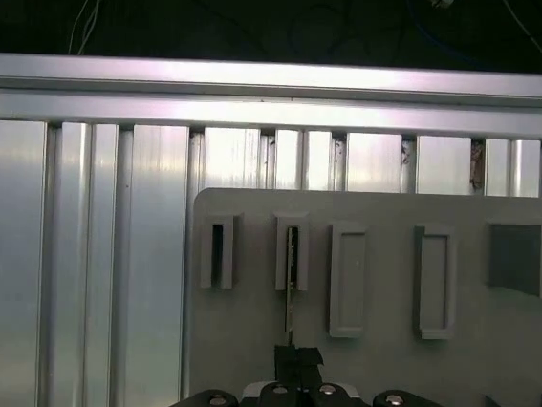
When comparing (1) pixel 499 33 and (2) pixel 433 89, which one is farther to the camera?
(1) pixel 499 33

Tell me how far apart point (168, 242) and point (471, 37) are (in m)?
1.165

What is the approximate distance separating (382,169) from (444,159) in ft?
0.117

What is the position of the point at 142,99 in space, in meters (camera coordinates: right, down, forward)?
(-0.072, -0.058, 0.214)

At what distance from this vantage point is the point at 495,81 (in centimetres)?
21.5

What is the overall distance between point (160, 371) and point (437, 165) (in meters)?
0.193

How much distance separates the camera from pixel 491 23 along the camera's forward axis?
1070 millimetres

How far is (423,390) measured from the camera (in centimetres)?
20.1

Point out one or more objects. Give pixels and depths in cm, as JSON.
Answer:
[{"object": "grey fixture plate", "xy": [386, 362], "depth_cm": 20.2}, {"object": "ram", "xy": [291, 315], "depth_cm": 19.9}]

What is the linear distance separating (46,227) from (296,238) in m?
0.141

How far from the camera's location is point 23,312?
206 mm

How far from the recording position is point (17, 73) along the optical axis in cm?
21.0

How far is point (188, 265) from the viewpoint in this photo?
8.22 inches

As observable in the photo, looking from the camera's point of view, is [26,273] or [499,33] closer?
[26,273]

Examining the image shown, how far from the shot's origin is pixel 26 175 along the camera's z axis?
210 mm

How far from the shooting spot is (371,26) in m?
1.061

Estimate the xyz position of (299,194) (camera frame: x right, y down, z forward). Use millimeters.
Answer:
(15, -5, 205)

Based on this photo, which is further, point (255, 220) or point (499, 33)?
point (499, 33)
